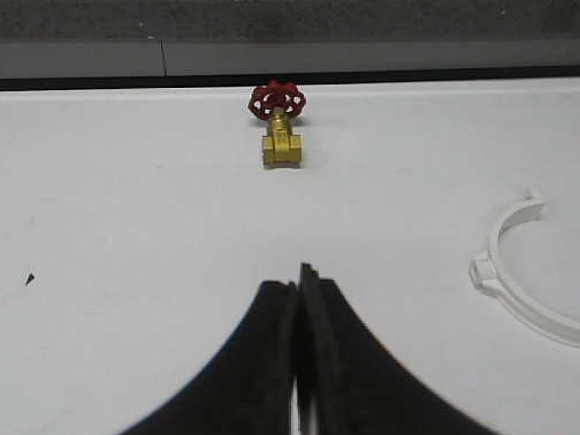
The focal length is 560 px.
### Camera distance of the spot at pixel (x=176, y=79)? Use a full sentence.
From the lens, the spot at pixel (x=176, y=79) is about 57 cm away.

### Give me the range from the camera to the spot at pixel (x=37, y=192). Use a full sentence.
From the lens, the spot at pixel (x=37, y=192) is about 46 cm away.

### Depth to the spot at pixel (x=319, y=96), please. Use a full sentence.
The spot at pixel (x=319, y=96) has a depth from the camera of 56 cm.

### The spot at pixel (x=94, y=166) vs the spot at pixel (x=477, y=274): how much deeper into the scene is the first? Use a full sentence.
The range offset of the spot at pixel (x=94, y=166) beyond the spot at pixel (x=477, y=274) is 8 cm.

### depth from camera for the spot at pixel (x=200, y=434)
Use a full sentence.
Looking through the camera, the spot at pixel (x=200, y=434) is about 7 cm away.

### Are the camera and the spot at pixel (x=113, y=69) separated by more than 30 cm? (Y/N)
Y

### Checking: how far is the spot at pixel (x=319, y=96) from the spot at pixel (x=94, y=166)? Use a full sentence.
The 3D distance between the spot at pixel (x=319, y=96) and the spot at pixel (x=94, y=166) comes to 22 cm.

